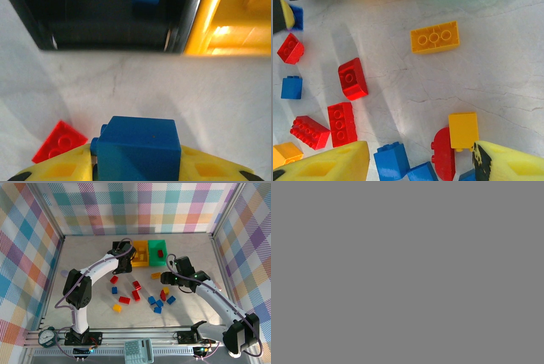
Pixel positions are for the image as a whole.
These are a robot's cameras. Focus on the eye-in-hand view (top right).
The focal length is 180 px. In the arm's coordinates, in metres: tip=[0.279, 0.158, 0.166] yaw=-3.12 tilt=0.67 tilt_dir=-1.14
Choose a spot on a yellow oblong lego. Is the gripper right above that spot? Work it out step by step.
Yellow oblong lego: at (434, 37)
Where the gripper would land: (452, 126)
Offset right in the picture ≈ -0.020 m
Offset up in the picture ≈ 0.115 m
Picture right, in the arm's axes = (cos(yaw), sin(yaw)) = (cos(-3.12), sin(-3.12)) = (-1.000, -0.022)
Picture up, in the arm's axes = (-sin(yaw), cos(yaw)) = (0.022, -1.000)
Move = offset right × picture right + offset up × picture up = -0.020 × (-1.000, -0.022) + 0.115 × (0.022, -1.000) = (0.023, -0.115) m
Target = tip + move = (0.279, 0.158) + (0.023, -0.115) = (0.302, 0.043) m
Distance to move = √(0.023² + (-0.115)²) = 0.117 m
Lined up (within 0.02 m)? 0.117 ≥ 0.02, so no
